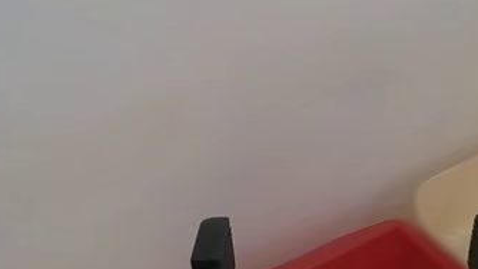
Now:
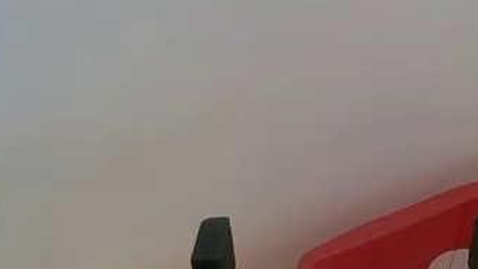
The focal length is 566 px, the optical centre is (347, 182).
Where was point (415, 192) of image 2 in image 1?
[304, 242]
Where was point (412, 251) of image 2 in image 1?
out of view
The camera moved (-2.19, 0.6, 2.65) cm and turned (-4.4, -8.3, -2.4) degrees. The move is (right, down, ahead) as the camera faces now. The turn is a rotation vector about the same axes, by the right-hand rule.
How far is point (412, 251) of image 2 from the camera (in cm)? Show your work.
Match in image 1: out of view, so can't triangulate
Depth ≈ 38.5 cm
